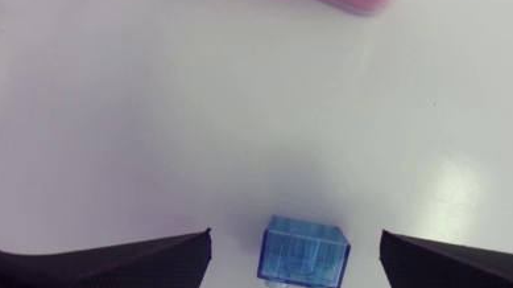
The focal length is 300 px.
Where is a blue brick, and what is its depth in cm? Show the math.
Pixel: (305, 256)
Opposite edges: (261, 248), (346, 264)
Size in the image = √((346 - 261)² + (264 - 248)²) = 86 px
Real size ≈ 3.1 cm
Depth = focal length × real size / size in the image = 300 × 3.1 / 86 = 10.8 cm
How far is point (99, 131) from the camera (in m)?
0.135
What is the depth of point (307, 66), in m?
0.136
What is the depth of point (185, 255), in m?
0.088
